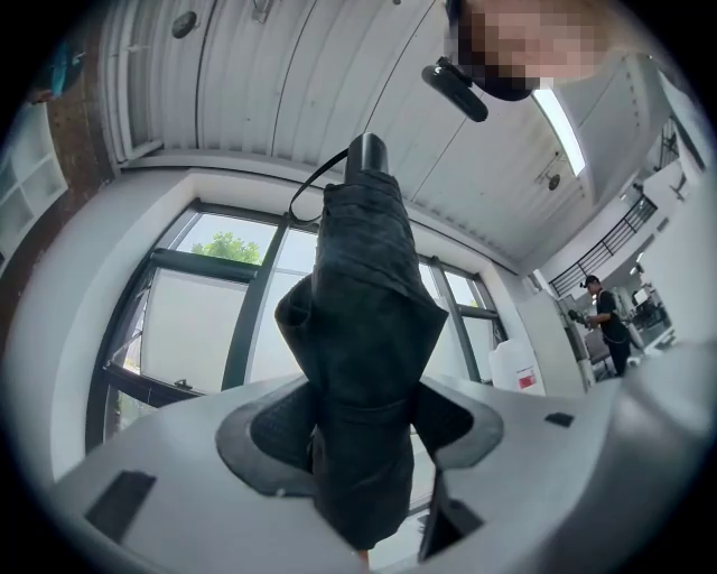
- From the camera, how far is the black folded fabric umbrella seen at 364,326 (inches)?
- 3.0 in.
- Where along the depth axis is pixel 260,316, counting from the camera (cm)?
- 88.6 cm.
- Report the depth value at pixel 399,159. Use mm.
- 1280 mm.
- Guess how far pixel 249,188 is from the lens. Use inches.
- 44.8 in.
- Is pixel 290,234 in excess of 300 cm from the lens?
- No.
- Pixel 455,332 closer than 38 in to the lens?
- No.
